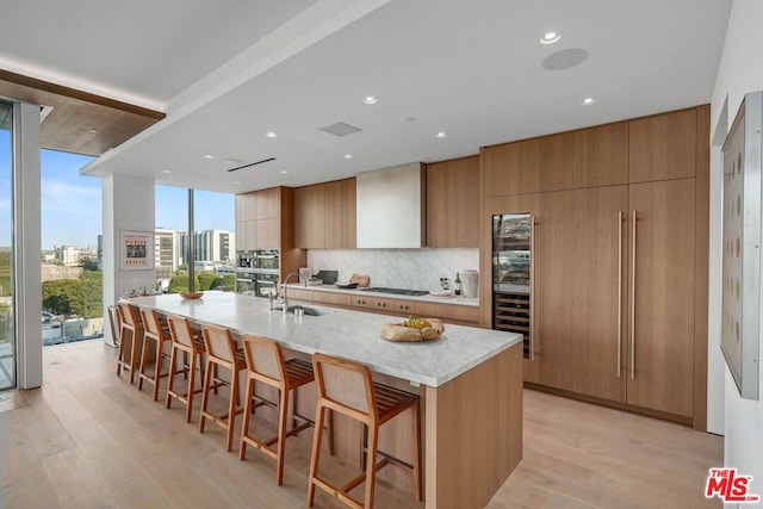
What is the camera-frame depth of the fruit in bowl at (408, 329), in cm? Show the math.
Edge pixels: (380, 330), (445, 329)
Real size across the view ≈ 39.5 cm
Size in the image = √((445 - 380)² + (330 - 329)²) = 65 px
Focal length ≈ 370 px
Distance = focal length · real size / size in the image = 370 · 39.5 / 65 = 224.8 cm
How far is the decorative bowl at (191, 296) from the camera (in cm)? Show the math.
Edge pixels: (180, 295), (203, 295)
Real size across the view ≈ 26.6 cm
Size in the image = 203 - 180 = 23 px
Distance = focal length · real size / size in the image = 370 · 26.6 / 23 = 427.9 cm
